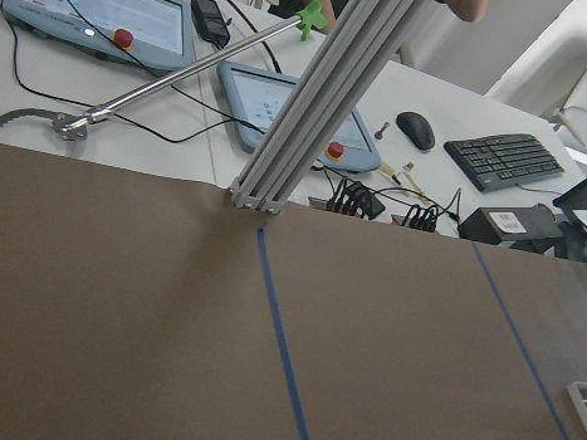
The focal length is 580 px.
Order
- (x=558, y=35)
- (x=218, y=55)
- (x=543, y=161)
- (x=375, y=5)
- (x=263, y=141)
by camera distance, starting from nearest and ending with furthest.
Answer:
(x=375, y=5)
(x=263, y=141)
(x=218, y=55)
(x=543, y=161)
(x=558, y=35)

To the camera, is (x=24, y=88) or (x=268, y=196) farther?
(x=24, y=88)

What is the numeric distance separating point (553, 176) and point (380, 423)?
112.9cm

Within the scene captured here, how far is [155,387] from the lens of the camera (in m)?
0.527

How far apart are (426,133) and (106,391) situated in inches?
37.86

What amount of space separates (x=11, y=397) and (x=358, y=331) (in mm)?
379

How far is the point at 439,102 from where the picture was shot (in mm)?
1486

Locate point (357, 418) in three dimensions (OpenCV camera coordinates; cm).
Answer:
(6.7, 20.8, 61.5)

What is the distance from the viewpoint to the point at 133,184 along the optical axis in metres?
0.664

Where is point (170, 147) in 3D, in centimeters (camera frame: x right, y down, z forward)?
(-18.7, -11.0, 89.2)

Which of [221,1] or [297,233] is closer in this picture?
[297,233]

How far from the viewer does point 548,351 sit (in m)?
0.856

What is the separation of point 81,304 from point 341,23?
36.0cm

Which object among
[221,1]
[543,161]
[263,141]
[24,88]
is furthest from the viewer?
[543,161]

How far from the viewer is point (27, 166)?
1.994 feet

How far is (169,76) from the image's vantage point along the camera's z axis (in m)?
0.928

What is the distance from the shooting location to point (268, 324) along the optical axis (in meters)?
0.635

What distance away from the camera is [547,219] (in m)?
1.217

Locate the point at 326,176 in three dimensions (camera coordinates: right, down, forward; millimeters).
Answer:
(58, -77, 1037)

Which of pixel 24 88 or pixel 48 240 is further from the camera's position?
pixel 24 88

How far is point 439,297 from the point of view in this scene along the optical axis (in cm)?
81.1

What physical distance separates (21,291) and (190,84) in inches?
22.82

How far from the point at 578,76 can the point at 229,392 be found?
2.460 m
